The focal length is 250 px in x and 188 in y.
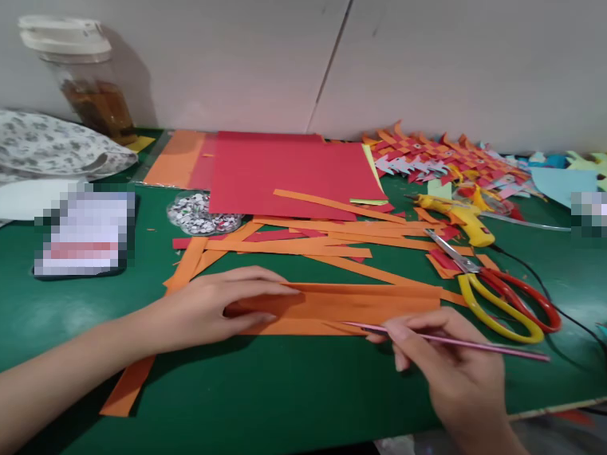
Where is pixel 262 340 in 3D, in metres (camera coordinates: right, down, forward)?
(-0.038, 0.140, 0.222)

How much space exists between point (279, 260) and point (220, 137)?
0.36 meters

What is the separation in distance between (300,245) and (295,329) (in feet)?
0.42

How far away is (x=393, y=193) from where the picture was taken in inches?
18.06

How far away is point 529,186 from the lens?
0.57 meters

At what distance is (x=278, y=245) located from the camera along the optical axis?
12.17 inches

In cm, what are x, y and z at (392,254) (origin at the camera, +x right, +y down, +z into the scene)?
(11.5, 4.9, 34.3)

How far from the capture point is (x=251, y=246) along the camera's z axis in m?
0.30

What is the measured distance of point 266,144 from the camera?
48.2cm

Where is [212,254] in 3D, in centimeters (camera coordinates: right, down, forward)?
(-10.6, 4.1, 27.8)

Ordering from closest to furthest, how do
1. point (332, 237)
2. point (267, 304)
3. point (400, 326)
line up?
point (400, 326) < point (267, 304) < point (332, 237)

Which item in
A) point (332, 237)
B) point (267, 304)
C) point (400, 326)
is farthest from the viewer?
point (332, 237)

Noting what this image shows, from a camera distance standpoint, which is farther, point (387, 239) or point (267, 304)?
point (387, 239)

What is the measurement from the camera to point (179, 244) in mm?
277

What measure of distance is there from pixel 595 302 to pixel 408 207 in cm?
28.5

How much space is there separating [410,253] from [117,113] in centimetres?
51.6

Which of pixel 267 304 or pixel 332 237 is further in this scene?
pixel 332 237

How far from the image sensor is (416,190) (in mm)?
486

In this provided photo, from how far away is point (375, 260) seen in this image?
32.9cm

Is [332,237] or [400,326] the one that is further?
[332,237]

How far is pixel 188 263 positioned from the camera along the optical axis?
10.31 inches

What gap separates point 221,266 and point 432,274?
26.1cm

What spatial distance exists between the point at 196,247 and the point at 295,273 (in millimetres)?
123
